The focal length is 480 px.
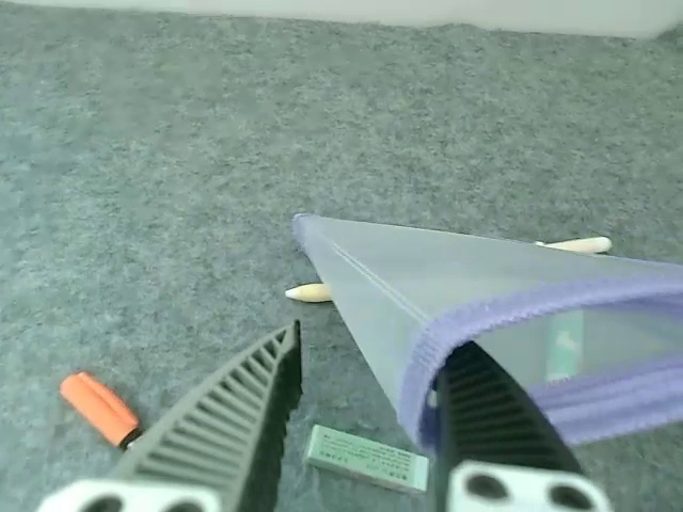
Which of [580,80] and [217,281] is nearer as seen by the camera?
[217,281]

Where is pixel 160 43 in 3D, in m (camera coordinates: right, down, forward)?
(-0.142, -0.171, 0.385)

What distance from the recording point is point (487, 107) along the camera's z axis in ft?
1.421

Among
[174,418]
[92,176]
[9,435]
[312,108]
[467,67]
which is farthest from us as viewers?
[467,67]

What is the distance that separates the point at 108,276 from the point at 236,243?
0.074m

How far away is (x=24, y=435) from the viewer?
0.717ft

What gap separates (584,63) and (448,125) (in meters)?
0.221

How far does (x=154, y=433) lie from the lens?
0.083 m

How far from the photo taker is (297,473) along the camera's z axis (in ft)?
0.769

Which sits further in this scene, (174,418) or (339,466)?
(339,466)

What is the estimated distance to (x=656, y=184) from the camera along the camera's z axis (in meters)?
0.426

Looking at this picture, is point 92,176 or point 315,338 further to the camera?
point 92,176

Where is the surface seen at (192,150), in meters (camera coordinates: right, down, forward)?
(-0.101, -0.074, 0.332)

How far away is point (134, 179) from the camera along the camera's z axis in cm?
30.9

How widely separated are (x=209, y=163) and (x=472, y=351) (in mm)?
262

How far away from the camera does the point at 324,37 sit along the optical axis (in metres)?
0.438

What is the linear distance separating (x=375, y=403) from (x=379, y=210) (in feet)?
0.449

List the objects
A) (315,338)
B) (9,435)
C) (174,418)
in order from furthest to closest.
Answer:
(315,338), (9,435), (174,418)

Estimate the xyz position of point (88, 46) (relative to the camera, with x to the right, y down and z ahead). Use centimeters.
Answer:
(-19.0, -16.0, 36.6)

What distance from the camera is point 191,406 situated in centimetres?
9.0

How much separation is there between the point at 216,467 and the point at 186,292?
20.8 cm

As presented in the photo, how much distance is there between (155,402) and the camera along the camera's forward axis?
0.239 meters

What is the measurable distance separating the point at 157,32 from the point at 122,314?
0.828 ft
